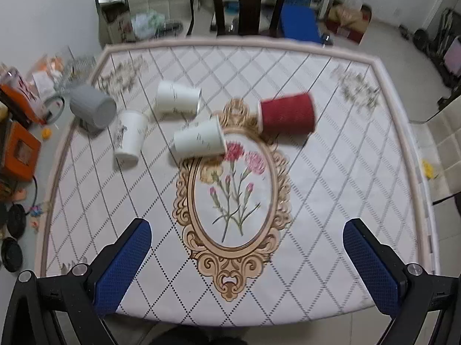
Input: how wide would u say the white paper cup @ (202, 139) is
[A] 0.015 metres
[B] 0.055 metres
[C] 0.029 metres
Output: [B] 0.055 metres
Input: I'd like to know the width of the red paper cup @ (291, 114).
[A] 0.279 metres
[B] 0.140 metres
[C] 0.070 metres
[D] 0.554 metres
Output: [C] 0.070 metres
Input: what is distance of the grey ribbed cup @ (90, 104) to the camera
[A] 0.395 metres
[B] 0.107 metres
[C] 0.206 metres
[D] 0.760 metres
Output: [A] 0.395 metres
